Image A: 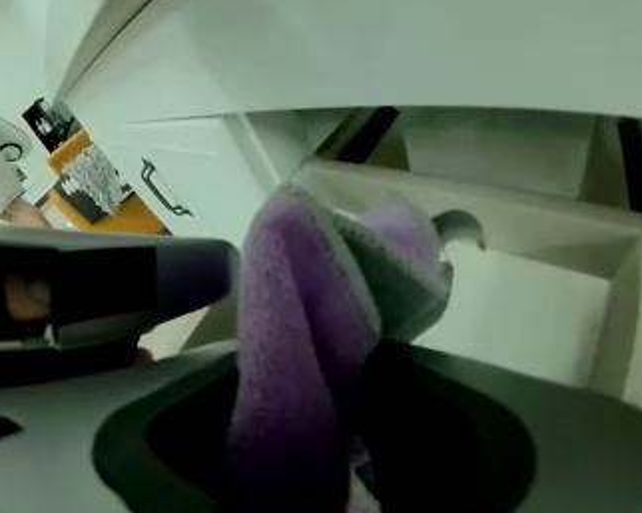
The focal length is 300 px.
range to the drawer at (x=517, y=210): 153 mm
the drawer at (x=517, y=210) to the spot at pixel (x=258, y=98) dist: 164 mm
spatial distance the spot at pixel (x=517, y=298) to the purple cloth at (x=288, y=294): 169 mm
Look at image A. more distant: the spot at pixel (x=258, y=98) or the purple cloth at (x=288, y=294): the spot at pixel (x=258, y=98)
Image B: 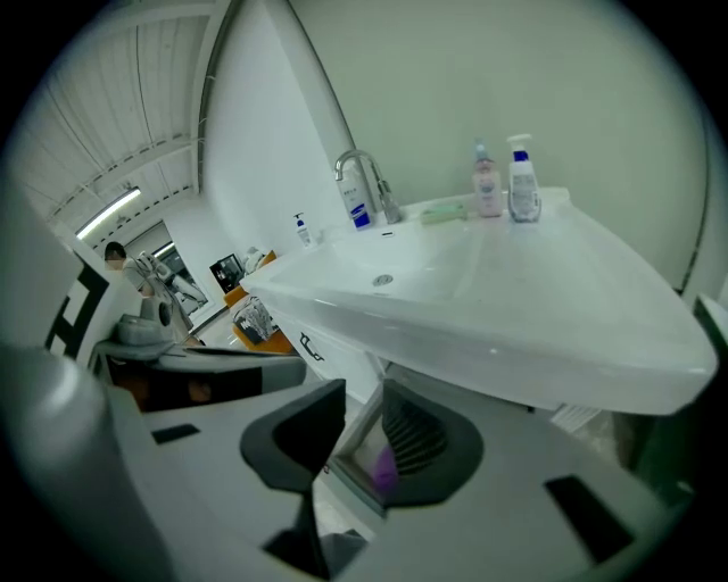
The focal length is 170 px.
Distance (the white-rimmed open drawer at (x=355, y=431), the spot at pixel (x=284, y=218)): 1249 mm
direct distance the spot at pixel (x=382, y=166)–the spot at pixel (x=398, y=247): 461 mm
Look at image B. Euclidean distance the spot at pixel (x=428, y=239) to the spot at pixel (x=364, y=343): 371 mm
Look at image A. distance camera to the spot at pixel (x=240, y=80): 151 mm
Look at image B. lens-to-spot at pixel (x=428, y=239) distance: 440 mm
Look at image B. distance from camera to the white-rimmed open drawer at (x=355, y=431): 261 mm
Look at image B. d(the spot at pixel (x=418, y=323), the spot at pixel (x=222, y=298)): 4531 mm
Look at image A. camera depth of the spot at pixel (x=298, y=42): 109 mm
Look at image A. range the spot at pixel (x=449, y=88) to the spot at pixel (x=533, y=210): 95 mm
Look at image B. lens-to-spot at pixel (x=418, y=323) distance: 114 mm
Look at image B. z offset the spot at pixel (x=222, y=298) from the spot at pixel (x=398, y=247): 2719 mm
